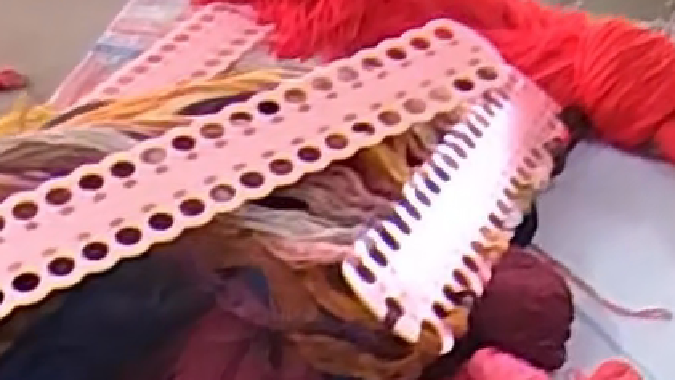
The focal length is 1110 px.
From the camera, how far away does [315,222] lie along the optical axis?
497mm

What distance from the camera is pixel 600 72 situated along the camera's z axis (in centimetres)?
66.5

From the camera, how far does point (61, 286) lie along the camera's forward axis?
0.48 metres

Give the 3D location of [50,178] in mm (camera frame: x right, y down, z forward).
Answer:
(-131, -5, 508)

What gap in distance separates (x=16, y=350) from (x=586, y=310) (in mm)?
280

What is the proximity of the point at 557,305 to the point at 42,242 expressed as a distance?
24.0 centimetres

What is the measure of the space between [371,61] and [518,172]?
102mm

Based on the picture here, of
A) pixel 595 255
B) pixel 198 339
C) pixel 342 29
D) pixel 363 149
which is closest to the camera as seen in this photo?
pixel 198 339

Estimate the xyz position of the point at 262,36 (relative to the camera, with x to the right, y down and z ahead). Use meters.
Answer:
(-0.054, -0.111, 0.798)

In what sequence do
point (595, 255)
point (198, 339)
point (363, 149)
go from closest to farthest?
point (198, 339) < point (363, 149) < point (595, 255)

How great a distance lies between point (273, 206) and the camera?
0.51m

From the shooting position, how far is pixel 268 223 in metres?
0.50

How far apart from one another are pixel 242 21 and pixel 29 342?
389 millimetres

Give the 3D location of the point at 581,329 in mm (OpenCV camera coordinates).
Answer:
(123, 70, 555)

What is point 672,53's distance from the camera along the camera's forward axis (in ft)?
2.14

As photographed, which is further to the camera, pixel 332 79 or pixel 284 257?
pixel 332 79

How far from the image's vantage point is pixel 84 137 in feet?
1.76

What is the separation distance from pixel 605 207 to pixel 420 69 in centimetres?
15.8

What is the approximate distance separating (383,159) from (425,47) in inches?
2.93

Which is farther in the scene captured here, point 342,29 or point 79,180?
point 342,29

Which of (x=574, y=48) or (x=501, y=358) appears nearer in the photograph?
(x=501, y=358)

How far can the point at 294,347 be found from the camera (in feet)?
1.54

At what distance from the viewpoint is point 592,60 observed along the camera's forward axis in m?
0.67
